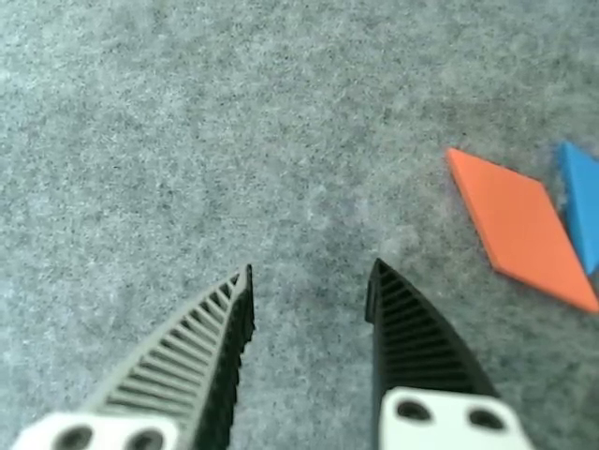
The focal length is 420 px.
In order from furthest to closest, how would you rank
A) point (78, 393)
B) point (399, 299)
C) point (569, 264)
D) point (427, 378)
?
point (78, 393) > point (569, 264) > point (399, 299) > point (427, 378)

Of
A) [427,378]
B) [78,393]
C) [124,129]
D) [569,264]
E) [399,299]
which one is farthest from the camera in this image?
[124,129]

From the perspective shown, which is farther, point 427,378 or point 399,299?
point 399,299

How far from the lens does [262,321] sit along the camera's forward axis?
166mm

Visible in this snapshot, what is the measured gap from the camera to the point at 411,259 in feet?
0.536

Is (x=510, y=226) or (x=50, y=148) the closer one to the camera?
(x=510, y=226)

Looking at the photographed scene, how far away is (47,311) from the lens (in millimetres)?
180

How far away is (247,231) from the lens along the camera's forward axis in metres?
0.174

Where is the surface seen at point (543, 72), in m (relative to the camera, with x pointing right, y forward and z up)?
(0.099, 0.172, 0.063)

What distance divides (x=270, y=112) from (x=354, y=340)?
0.101 m

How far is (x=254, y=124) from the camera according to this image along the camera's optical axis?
183 mm

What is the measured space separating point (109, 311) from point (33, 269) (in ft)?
0.135

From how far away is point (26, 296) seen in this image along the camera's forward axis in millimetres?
182

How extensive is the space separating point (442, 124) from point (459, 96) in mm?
14

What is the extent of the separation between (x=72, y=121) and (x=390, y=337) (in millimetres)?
174

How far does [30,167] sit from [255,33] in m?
0.120

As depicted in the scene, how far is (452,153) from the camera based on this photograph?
6.44 inches

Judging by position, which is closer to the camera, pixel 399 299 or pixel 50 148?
pixel 399 299

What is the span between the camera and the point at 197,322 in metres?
0.099

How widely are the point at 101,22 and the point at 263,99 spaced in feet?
0.305

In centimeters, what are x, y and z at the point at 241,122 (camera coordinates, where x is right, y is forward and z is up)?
(-2.5, 18.4, 4.6)

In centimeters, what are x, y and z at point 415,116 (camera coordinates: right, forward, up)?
(4.8, 17.5, 4.6)

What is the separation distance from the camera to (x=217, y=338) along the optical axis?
0.094m
